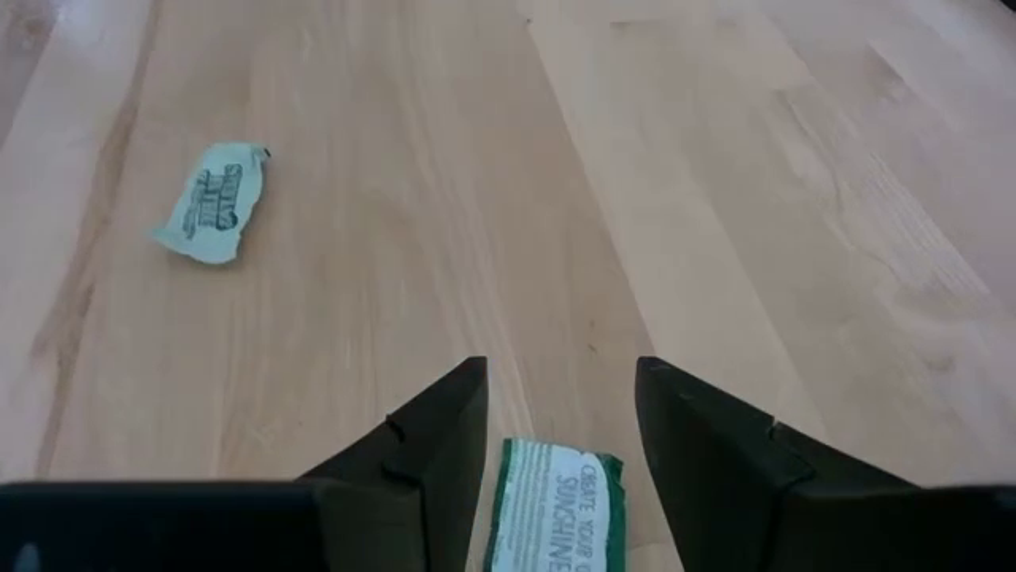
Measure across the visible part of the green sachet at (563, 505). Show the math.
Actual span ≈ 3.6 cm
Opposite edges: (496, 505), (624, 505)
Span in the image = 624 - 496 = 128 px
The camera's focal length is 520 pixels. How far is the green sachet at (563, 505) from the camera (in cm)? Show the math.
Depth = focal length * actual span / span in the image = 520 * 3.6 / 128 = 14.6 cm
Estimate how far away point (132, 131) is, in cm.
21.7
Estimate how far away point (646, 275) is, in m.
0.193
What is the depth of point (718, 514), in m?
0.072
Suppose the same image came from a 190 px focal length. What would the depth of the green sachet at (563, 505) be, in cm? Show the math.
Depth = focal length * actual span / span in the image = 190 * 3.6 / 128 = 5.3 cm
